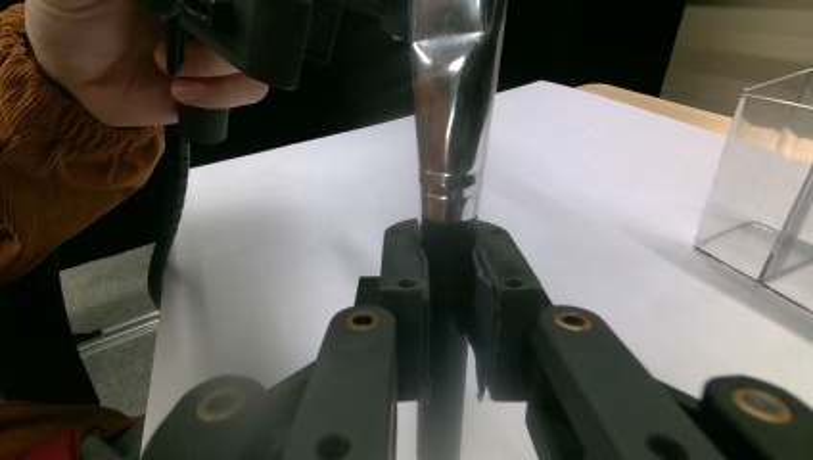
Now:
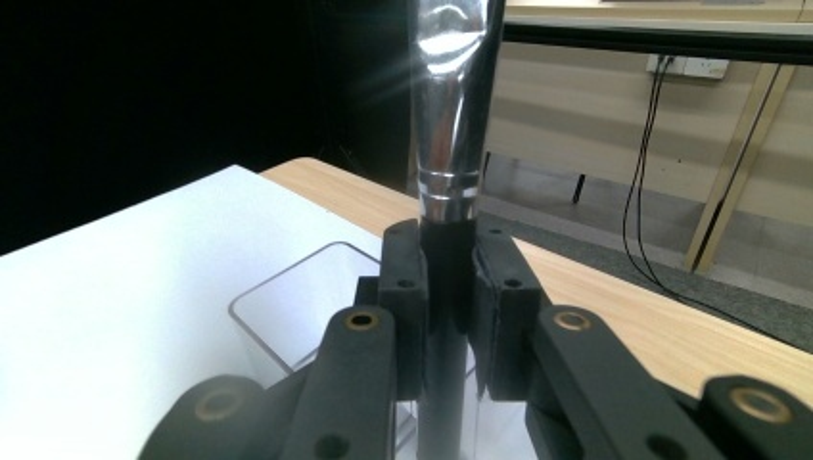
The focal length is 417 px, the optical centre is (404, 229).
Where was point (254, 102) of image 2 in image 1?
[522, 45]
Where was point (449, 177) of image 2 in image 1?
moved
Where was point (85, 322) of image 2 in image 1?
hidden
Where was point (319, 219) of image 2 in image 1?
[652, 120]
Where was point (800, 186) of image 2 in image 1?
out of view
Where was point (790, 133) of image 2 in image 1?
out of view
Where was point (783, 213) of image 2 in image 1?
out of view
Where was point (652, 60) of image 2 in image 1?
out of view
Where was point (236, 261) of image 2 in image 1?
[584, 140]
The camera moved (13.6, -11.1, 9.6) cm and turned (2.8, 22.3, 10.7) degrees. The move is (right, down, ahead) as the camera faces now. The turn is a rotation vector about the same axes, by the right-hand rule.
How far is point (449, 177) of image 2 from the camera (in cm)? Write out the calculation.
Same point in image 1: it moved, so can't triangulate
Depth ≈ 7.5 cm
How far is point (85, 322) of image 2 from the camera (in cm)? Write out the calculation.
Same point in image 1: hidden, so can't triangulate
Depth ≈ 30.3 cm
